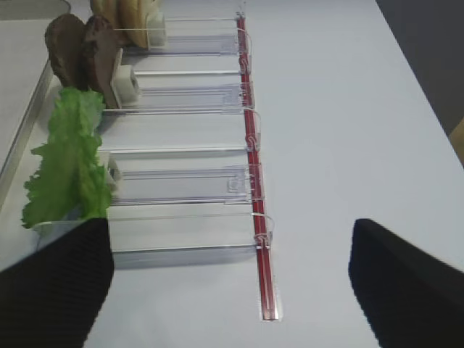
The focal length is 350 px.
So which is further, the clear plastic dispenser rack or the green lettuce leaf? the clear plastic dispenser rack
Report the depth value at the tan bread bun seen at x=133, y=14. about 0.398 metres
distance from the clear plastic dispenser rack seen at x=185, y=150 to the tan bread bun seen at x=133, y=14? about 0.171 metres
